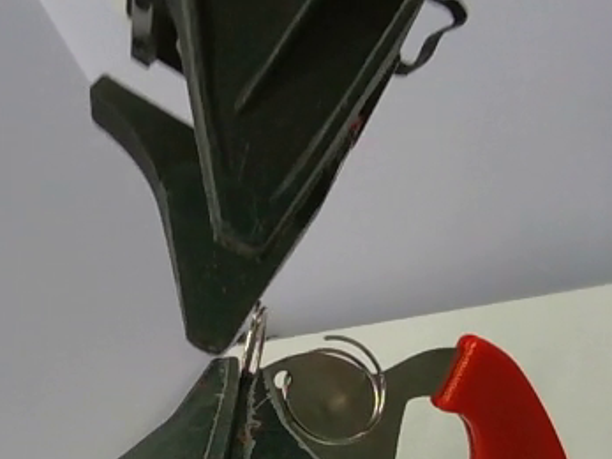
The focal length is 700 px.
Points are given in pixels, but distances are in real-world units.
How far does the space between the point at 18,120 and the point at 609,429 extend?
0.708 meters

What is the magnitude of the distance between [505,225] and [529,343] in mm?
158

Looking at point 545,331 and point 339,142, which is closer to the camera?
point 339,142

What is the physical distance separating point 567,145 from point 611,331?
0.624 feet

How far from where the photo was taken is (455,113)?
74.2 centimetres

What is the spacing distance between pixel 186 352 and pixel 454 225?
407 mm

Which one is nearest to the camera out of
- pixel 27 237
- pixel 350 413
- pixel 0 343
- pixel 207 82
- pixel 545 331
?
pixel 350 413

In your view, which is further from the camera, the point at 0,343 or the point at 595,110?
the point at 0,343

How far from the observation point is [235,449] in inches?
3.68

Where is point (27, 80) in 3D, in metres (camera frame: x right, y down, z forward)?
(-0.342, -0.182, 0.850)

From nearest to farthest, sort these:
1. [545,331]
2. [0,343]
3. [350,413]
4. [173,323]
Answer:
[350,413] < [545,331] < [0,343] < [173,323]

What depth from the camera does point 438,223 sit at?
2.673 ft

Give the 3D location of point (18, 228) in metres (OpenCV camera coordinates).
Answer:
(-0.335, -0.001, 0.793)

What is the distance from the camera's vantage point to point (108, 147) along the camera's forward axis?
931mm

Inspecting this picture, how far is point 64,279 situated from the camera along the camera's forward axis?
82.7 cm

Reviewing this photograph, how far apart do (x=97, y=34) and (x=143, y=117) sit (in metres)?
0.696

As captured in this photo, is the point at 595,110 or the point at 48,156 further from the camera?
the point at 48,156

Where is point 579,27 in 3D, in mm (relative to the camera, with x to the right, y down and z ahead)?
(243, -178, 653)

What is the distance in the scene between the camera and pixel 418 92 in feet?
2.457

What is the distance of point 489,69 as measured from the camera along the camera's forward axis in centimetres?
70.5

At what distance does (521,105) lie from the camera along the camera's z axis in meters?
0.709

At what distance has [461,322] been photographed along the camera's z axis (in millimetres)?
762

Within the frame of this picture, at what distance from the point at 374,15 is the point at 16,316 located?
26.99 inches
